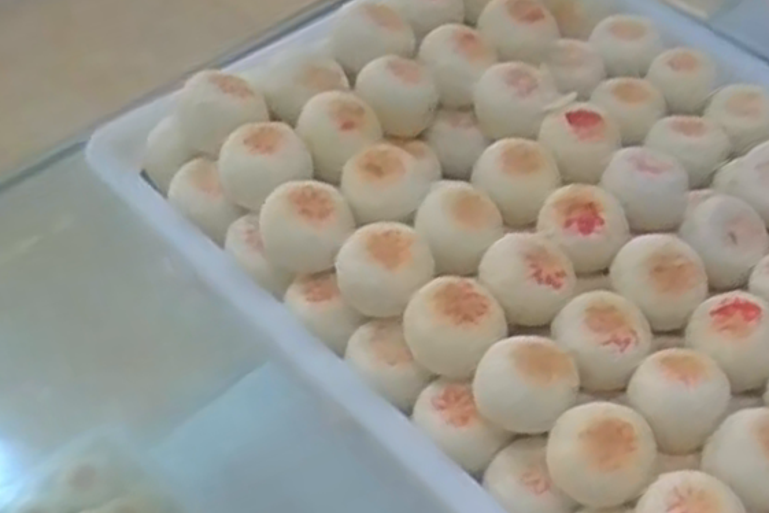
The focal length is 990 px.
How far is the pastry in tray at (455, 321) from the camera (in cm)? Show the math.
Edges: (484, 286), (417, 363)
Actual size ≈ 5.0 cm
Apparent size = √((484 - 417)² + (363 - 286)²) = 102 px
Distance = focal length · actual size / apparent size = 990 · 5.0 / 102 = 48.5 cm
